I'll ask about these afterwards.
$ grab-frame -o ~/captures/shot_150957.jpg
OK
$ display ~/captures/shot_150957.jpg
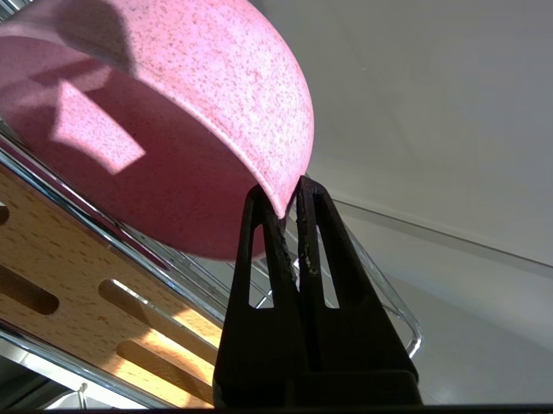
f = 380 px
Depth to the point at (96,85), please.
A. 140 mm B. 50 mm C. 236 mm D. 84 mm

A

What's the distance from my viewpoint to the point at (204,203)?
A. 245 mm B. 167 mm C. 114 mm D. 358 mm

B

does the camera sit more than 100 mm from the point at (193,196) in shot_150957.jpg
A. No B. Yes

B

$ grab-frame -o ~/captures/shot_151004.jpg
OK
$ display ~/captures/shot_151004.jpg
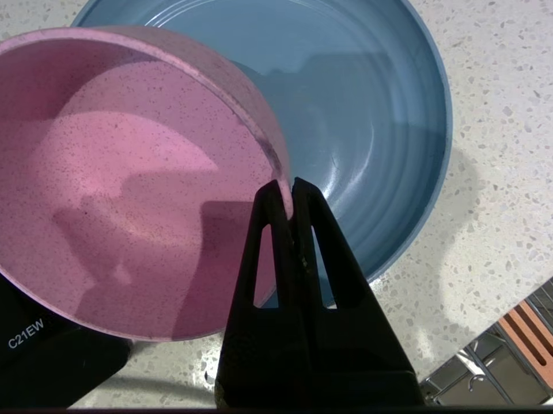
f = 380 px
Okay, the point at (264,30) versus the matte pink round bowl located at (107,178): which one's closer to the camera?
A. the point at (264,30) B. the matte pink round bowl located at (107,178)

B

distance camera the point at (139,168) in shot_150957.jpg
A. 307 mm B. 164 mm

B

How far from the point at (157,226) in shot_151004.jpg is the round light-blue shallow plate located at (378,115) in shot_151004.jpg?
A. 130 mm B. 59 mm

A

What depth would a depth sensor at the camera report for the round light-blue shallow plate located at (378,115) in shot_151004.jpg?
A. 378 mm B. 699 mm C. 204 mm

C

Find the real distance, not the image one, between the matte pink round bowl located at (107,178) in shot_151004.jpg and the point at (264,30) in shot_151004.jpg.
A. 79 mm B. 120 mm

B

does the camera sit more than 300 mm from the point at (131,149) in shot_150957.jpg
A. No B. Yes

A

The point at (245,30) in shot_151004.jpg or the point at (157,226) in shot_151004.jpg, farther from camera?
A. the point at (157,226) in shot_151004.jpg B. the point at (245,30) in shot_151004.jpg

B

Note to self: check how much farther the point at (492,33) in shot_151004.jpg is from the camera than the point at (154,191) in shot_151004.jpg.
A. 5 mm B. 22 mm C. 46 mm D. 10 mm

C

